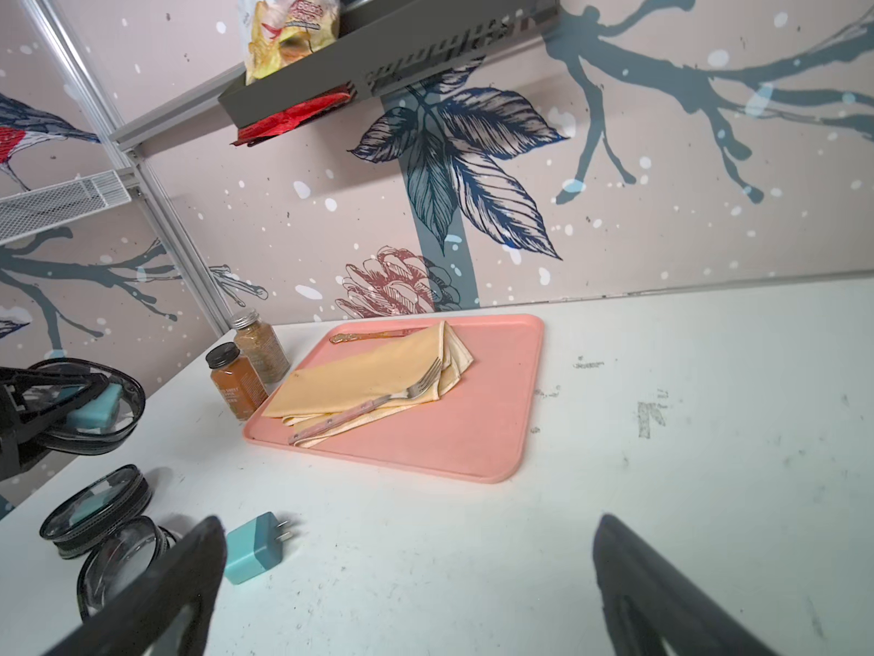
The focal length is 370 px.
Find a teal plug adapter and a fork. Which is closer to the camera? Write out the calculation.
Teal plug adapter: at (254, 540), depth ≈ 33.9 cm
Fork: at (421, 386), depth ≈ 47.5 cm
Compare the depths: 33.9 < 47.5
Closer to the camera: teal plug adapter
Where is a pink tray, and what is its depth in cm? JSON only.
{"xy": [461, 435], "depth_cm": 40.1}
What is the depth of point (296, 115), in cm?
44.7
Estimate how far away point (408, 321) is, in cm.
62.3
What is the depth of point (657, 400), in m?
0.368
